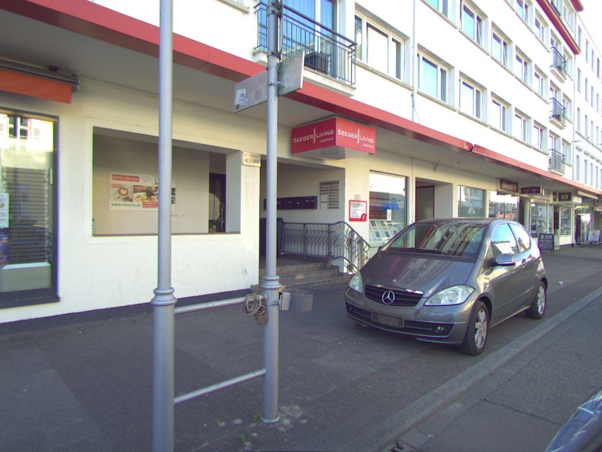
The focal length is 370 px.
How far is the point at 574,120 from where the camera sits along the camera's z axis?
25356 mm

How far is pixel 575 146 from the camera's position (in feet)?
84.1

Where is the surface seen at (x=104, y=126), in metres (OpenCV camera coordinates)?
(-2.82, -1.38, 5.26)

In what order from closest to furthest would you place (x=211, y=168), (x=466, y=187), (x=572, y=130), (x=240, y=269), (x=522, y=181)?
(x=240, y=269) → (x=211, y=168) → (x=466, y=187) → (x=522, y=181) → (x=572, y=130)

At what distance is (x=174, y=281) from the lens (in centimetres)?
606

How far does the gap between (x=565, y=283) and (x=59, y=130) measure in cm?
1131

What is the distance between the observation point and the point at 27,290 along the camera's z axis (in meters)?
4.71

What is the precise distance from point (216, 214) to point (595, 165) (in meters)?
34.4

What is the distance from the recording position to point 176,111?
88.5 inches

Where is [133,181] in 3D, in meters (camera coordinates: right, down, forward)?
(-3.43, -0.88, 7.52)

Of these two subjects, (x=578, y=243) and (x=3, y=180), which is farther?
(x=578, y=243)

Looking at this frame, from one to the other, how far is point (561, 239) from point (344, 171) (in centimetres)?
2110

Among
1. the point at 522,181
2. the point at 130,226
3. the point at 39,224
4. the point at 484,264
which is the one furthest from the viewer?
the point at 522,181

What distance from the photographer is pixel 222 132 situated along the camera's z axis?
21.8 feet

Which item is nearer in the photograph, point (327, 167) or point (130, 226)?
point (130, 226)

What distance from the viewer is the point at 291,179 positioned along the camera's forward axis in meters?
10.5

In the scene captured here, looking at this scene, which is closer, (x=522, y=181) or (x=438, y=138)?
(x=438, y=138)

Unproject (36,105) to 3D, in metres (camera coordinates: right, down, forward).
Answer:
(-3.43, -1.50, 4.72)

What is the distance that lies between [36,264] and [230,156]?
364 cm

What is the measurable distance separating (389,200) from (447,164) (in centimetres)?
369

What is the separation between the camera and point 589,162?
96.3ft

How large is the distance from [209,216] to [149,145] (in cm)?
204

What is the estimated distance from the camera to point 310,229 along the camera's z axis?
382 inches
